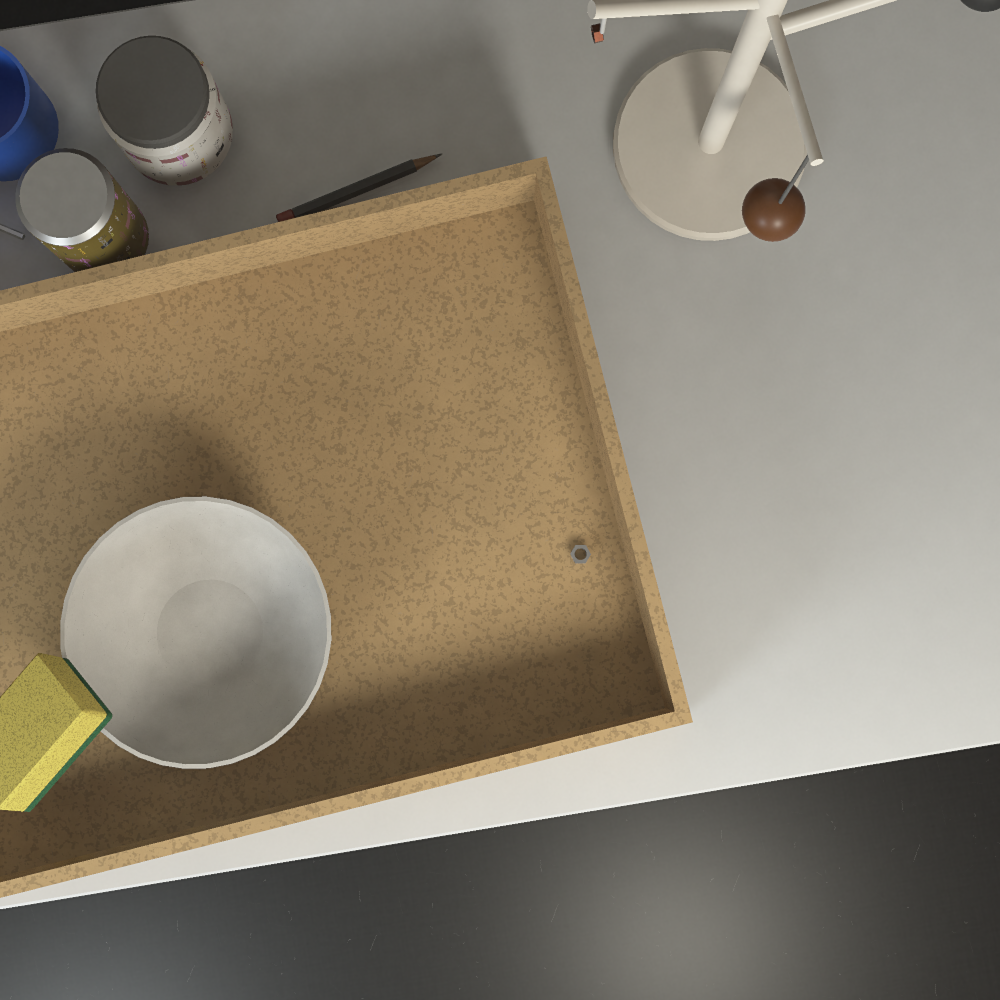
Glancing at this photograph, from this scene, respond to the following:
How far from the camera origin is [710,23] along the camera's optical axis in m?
1.290

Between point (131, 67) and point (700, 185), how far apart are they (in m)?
0.409

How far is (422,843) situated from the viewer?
6.012ft

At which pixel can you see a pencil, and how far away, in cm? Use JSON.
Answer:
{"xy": [356, 188], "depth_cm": 127.0}

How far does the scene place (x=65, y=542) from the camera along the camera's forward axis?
4.114 ft

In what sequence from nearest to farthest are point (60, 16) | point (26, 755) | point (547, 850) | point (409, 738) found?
point (26, 755)
point (409, 738)
point (60, 16)
point (547, 850)

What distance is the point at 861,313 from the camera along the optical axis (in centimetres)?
127.1

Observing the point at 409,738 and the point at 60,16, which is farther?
the point at 60,16

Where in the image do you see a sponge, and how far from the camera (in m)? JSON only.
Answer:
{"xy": [44, 728], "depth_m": 1.141}

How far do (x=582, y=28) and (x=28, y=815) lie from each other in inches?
27.45

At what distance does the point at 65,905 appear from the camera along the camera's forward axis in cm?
182.7

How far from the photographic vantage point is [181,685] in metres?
1.240

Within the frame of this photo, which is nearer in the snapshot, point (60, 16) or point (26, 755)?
point (26, 755)

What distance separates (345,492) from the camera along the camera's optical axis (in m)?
1.257

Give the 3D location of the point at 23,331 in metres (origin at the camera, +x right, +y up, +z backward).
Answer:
(-0.346, 0.122, -1.267)

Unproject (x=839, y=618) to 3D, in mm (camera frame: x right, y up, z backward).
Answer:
(244, -85, -1252)

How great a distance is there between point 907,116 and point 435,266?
36.5 cm

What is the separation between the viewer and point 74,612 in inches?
47.15

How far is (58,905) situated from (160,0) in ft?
3.034
